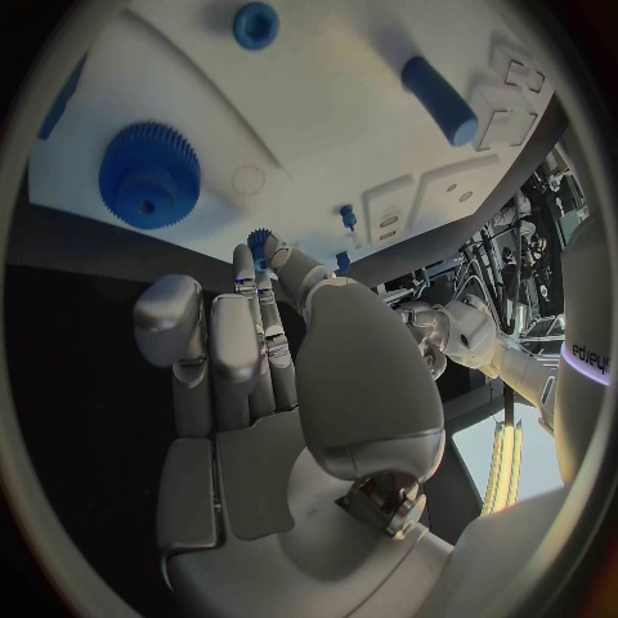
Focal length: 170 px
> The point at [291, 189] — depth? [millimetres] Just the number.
123
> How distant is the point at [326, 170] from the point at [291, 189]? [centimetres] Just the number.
2.9
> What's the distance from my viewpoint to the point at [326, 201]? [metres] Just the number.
0.147
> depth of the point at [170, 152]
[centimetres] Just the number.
5.3
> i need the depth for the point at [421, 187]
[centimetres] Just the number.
14.0
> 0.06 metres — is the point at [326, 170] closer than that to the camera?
Nope.
